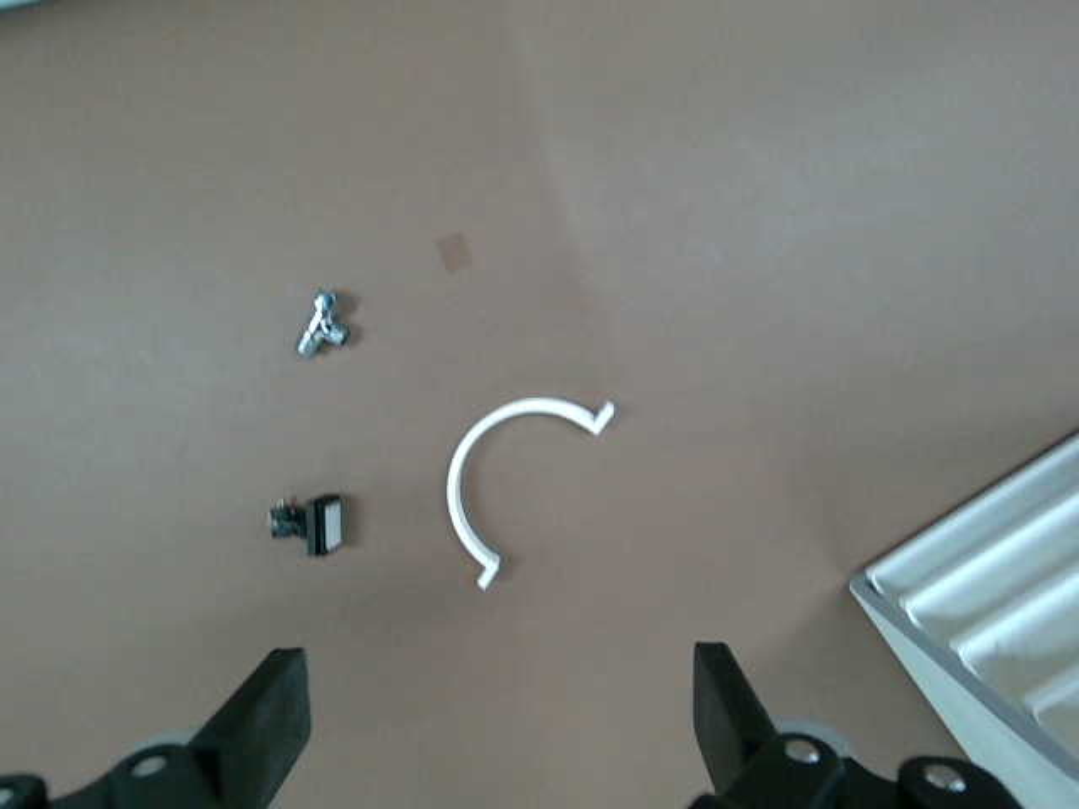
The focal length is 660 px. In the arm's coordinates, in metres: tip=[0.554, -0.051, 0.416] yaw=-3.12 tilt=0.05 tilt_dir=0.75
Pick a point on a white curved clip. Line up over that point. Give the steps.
White curved clip: at (542, 405)
Going straight down, the gripper lands at: (551, 423)
Offset right in the picture ~ -0.008 m
Offset up in the picture ~ 0.017 m
Picture right, in the arm's axes = (cos(yaw), sin(yaw)) = (cos(-3.12), sin(-3.12)) = (-1.000, -0.022)
Picture up, in the arm's axes = (-sin(yaw), cos(yaw)) = (0.022, -1.000)
Move = offset right * picture right + offset up * picture up = -0.008 * (-1.000, -0.022) + 0.017 * (0.022, -1.000) = (0.008, -0.017) m
Target = tip + move = (0.554, -0.051) + (0.008, -0.017) = (0.562, -0.068) m
Length of the move = sqrt(0.008**2 + (-0.017)**2) = 0.019 m
Lined up already (within 0.02 m)? 0.019 < 0.02, so yes
